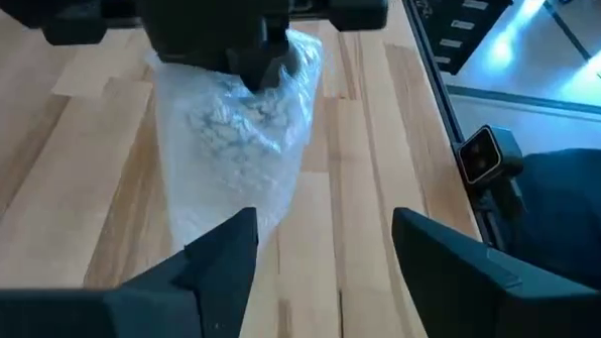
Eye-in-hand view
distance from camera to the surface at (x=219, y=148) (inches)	7.3
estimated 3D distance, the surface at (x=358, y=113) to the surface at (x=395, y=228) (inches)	10.5
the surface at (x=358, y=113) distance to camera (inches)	14.1
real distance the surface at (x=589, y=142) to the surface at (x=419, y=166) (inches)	76.4
